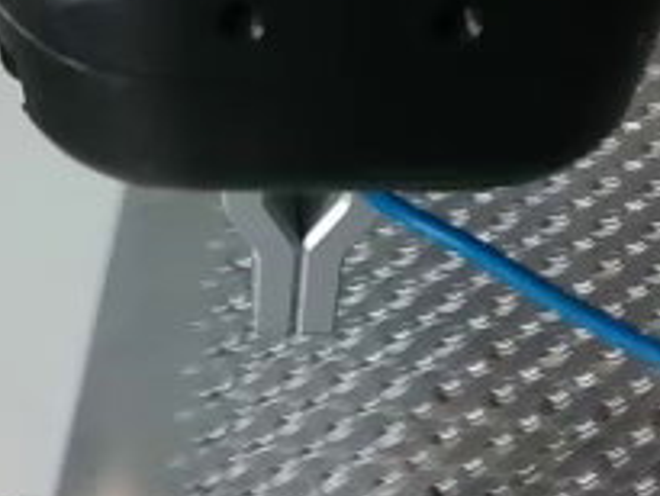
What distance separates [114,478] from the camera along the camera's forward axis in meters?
0.386

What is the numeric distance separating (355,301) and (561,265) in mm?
85

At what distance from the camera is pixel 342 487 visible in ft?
1.236

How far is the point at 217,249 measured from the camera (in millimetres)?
431

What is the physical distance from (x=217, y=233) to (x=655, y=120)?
196 mm

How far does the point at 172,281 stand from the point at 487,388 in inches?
5.53

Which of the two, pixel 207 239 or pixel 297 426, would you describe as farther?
pixel 207 239

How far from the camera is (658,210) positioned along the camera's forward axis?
0.422 meters

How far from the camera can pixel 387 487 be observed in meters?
0.375

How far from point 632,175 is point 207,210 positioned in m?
0.183

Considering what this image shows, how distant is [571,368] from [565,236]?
5.8cm

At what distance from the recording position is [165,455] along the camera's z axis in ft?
1.274

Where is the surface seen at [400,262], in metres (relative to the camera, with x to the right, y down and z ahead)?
(0.030, 0.006, 0.420)

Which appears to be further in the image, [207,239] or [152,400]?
[207,239]

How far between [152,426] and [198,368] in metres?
0.030

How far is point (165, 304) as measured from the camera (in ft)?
1.377

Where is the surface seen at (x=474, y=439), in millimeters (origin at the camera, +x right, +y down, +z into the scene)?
(55, 73, 382)

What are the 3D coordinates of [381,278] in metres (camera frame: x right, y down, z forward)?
(0.022, 0.013, 0.418)

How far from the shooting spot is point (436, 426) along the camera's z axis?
386 millimetres

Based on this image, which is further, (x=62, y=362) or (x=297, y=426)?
(x=62, y=362)

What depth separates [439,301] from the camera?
41.1 centimetres
